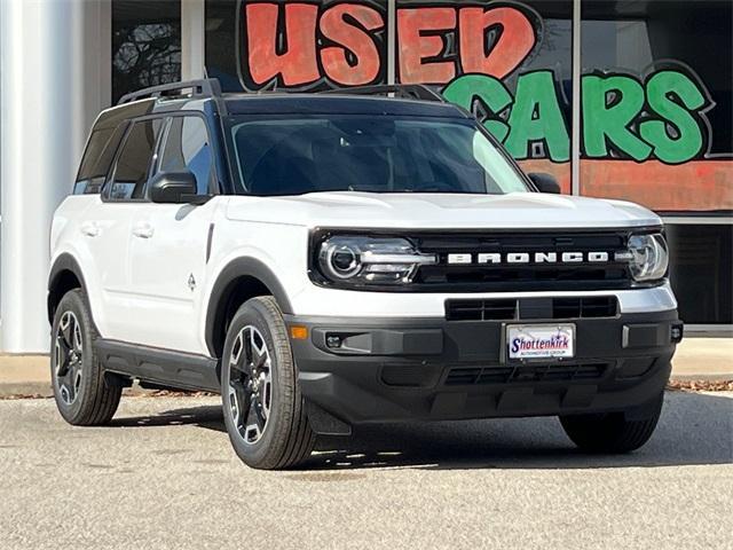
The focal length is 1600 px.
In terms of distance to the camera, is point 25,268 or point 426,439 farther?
point 25,268

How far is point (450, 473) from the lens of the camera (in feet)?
23.9

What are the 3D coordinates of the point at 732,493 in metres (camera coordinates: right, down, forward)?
(1.56, 0.93, 6.82)

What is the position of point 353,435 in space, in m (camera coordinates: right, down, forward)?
(-0.07, 0.88, 8.72)

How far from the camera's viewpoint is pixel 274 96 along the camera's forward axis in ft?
27.8

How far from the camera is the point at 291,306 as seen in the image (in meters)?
7.02

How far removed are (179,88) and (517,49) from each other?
7.27 meters

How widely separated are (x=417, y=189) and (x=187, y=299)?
1.30 metres

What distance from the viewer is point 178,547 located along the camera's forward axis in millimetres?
5719

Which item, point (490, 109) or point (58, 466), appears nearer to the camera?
point (58, 466)

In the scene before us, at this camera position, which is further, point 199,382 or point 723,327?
point 723,327

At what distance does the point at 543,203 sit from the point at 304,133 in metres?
1.39

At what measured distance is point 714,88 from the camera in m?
15.5

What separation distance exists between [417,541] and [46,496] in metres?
1.87

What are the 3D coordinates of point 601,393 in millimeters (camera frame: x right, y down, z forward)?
(1085, 546, 7352)

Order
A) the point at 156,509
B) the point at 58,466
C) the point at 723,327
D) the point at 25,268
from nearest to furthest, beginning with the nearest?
the point at 156,509
the point at 58,466
the point at 25,268
the point at 723,327

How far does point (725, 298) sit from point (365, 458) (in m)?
8.40

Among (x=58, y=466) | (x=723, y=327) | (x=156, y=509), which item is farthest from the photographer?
(x=723, y=327)

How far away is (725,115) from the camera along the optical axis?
51.0 feet

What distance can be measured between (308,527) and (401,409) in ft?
3.55

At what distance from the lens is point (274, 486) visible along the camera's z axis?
6.95m

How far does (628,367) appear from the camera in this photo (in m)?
7.30

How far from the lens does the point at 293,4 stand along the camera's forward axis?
613 inches
